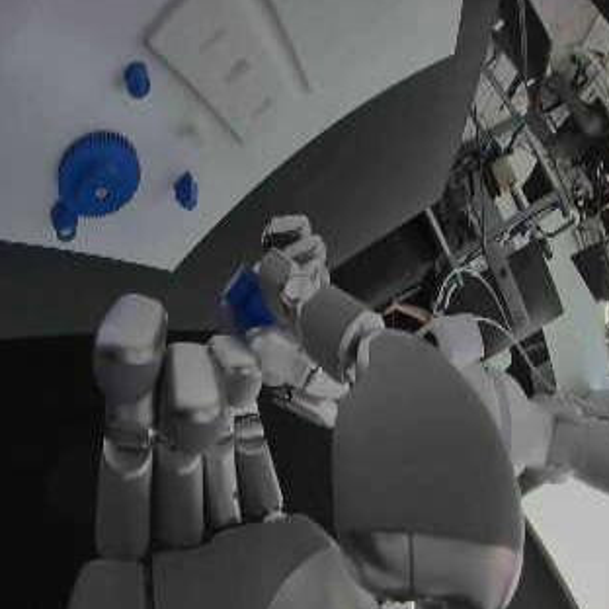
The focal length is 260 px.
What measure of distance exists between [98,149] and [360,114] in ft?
0.785

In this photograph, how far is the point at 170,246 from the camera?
281 millimetres

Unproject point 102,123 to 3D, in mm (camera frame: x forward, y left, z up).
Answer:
(131, 127, 102)

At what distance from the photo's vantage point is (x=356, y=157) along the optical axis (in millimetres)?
326

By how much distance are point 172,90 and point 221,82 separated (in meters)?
0.033

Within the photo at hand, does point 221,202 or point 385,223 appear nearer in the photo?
point 221,202

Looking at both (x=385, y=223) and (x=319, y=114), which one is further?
(x=385, y=223)

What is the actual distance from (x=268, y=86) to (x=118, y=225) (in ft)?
0.533

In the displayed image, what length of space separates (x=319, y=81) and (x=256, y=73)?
0.059m

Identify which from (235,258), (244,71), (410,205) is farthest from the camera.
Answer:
(410,205)

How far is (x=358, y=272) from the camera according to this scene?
1.406m

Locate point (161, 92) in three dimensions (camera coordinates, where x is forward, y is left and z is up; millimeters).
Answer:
(142, 90, 117)

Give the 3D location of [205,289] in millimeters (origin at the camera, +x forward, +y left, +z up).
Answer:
(433, 167, 23)

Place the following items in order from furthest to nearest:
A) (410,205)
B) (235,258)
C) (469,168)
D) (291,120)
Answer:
(469,168) → (410,205) → (235,258) → (291,120)

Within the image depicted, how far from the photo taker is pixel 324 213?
423 mm

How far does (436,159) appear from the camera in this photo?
0.417 metres

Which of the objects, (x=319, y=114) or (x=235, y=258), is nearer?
(x=319, y=114)

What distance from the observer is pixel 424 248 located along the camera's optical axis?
53.38 inches

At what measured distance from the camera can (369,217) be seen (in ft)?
1.701

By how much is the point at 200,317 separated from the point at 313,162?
0.347 meters

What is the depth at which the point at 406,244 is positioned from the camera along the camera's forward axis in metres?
1.365

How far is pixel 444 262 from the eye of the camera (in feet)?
4.540

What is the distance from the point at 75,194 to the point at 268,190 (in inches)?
8.00
